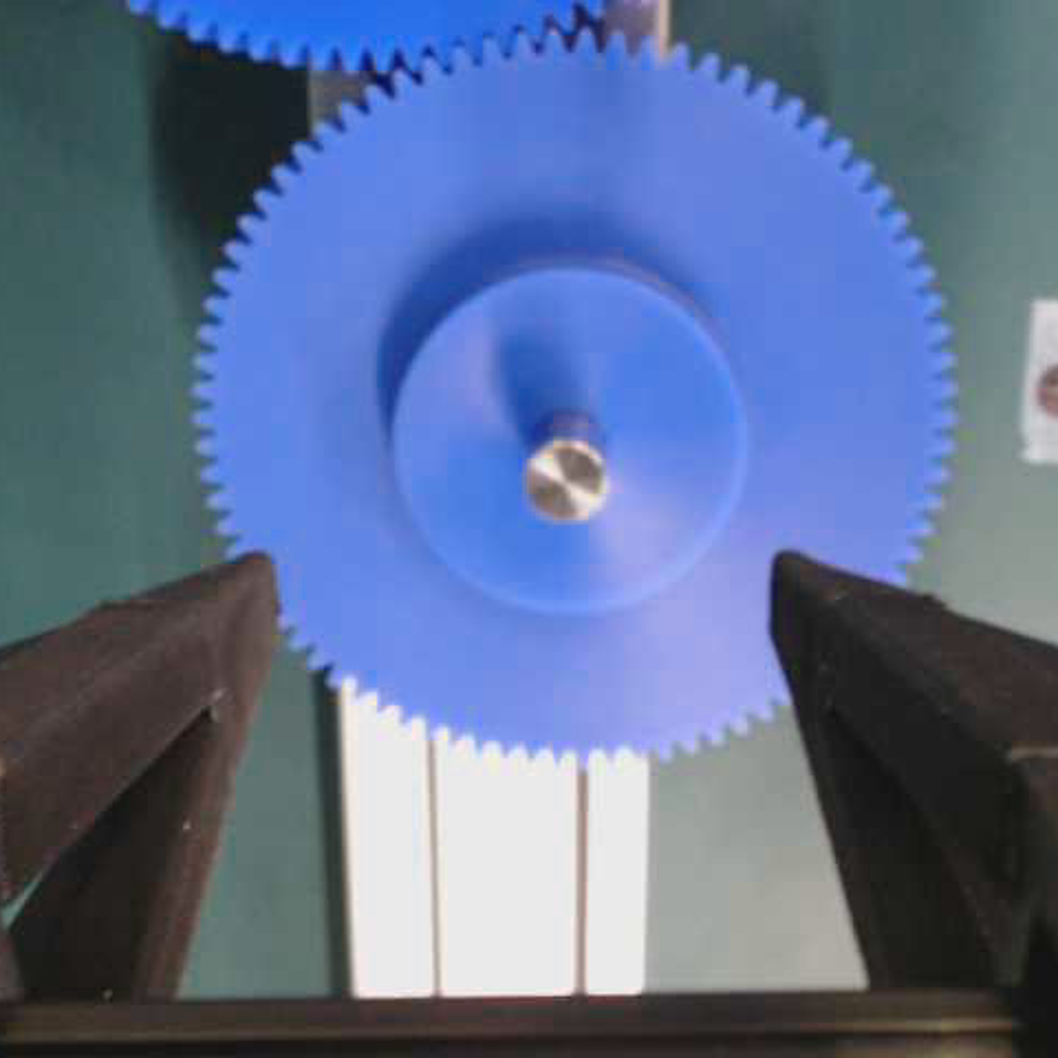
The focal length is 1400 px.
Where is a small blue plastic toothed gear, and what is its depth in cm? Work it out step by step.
Pixel: (576, 336)
Opposite edges: (201, 367), (950, 421)
Span in the image = √((950 - 201)² + (421 - 367)²) = 751 px
Actual span ≈ 12.1 cm
Distance from the camera = focal length × actual span / span in the image = 1400 × 12.1 / 751 = 22.6 cm
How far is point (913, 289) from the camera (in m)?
0.219
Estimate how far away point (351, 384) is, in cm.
22.7
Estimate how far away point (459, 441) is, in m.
0.221
